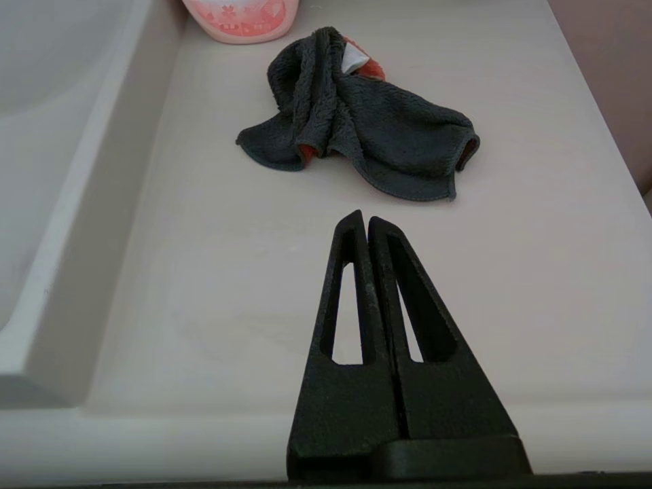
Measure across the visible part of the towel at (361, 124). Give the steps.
Actual size: about 16.4 cm
Endpoints: (269, 82), (458, 170)
Size in the image = sqrt((458 - 269)^2 + (170 - 82)^2) = 208 px
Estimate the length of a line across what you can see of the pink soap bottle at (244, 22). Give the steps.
Actual size: about 8.4 cm
Endpoints: (197, 22), (293, 22)
Size in the image = 293 - 197 = 96 px
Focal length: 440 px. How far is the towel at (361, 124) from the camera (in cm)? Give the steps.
Distance from the camera = focal length * actual size / size in the image = 440 * 16.4 / 208 = 34.7 cm
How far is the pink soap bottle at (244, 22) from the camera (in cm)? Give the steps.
Distance from the camera = focal length * actual size / size in the image = 440 * 8.4 / 96 = 38.5 cm
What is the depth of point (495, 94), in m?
0.38
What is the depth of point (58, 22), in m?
0.37
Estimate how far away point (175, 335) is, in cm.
27.4
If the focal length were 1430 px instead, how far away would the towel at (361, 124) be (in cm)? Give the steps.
Distance from the camera = focal length * actual size / size in the image = 1430 * 16.4 / 208 = 112.7 cm
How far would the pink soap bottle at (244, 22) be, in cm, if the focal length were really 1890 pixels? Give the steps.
Distance from the camera = focal length * actual size / size in the image = 1890 * 8.4 / 96 = 165.4 cm
